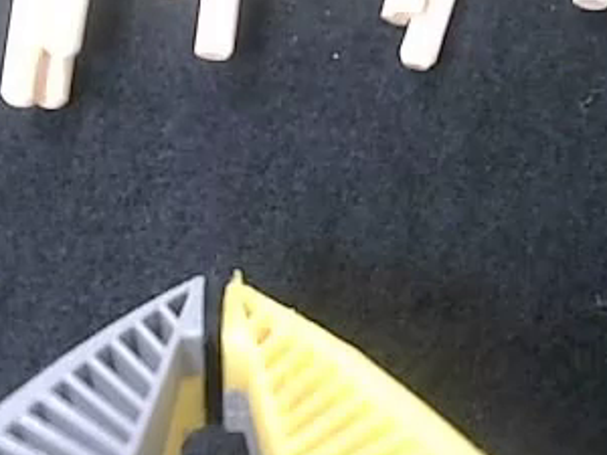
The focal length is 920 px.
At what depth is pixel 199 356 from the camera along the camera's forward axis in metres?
0.119

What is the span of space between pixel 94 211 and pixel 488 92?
0.217 ft

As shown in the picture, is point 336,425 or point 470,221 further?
point 470,221

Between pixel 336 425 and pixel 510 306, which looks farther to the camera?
pixel 510 306

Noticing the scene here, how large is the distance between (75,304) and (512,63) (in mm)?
80

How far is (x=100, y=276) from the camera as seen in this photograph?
14.7 centimetres

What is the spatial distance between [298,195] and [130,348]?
4.2 cm

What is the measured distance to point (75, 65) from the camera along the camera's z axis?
149 mm

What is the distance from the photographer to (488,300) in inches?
5.70

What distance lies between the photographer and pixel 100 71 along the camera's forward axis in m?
0.149

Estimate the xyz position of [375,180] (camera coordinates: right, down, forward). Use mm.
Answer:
(11, -7, 147)

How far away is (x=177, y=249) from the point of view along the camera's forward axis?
147 mm

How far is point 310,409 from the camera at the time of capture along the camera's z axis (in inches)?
4.12

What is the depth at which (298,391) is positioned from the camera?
108mm

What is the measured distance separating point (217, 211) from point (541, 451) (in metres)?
0.061

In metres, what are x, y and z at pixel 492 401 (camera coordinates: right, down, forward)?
(0.029, 0.026, 0.144)

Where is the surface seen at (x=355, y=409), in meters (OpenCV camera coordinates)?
(0.006, 0.020, 0.103)

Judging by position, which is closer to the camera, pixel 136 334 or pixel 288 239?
pixel 136 334

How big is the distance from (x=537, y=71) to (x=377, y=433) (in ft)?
0.239

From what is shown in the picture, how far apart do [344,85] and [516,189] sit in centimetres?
3.2

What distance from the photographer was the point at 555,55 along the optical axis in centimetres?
14.7
